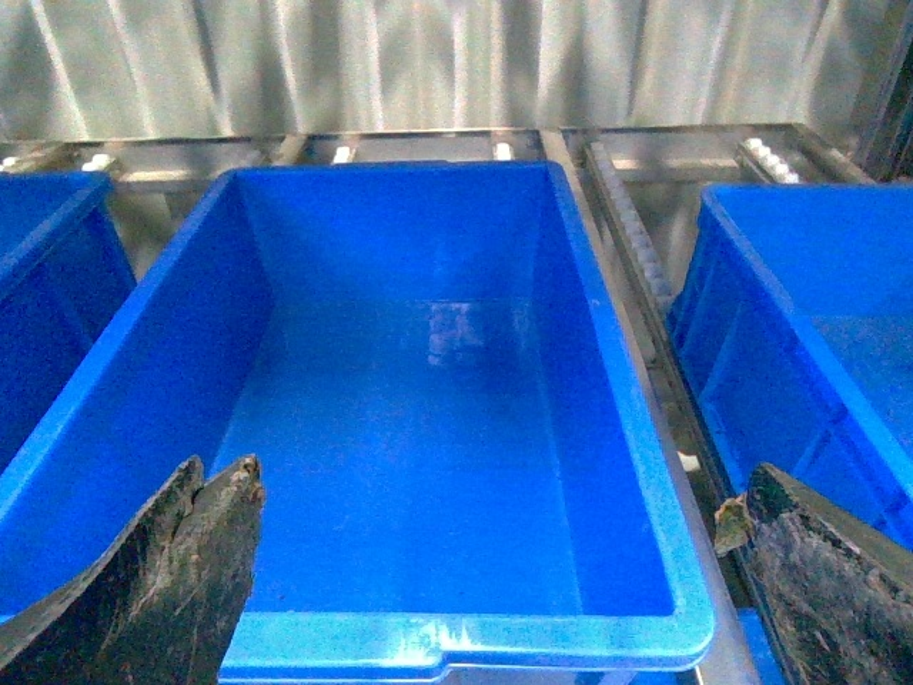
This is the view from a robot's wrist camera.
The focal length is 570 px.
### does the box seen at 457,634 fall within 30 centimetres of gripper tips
Yes.

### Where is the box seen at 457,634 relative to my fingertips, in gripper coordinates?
Left: 0.8 centimetres, down: 14.3 centimetres, forward: 6.3 centimetres.

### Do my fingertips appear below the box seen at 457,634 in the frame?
No.

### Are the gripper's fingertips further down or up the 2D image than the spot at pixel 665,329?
Down.

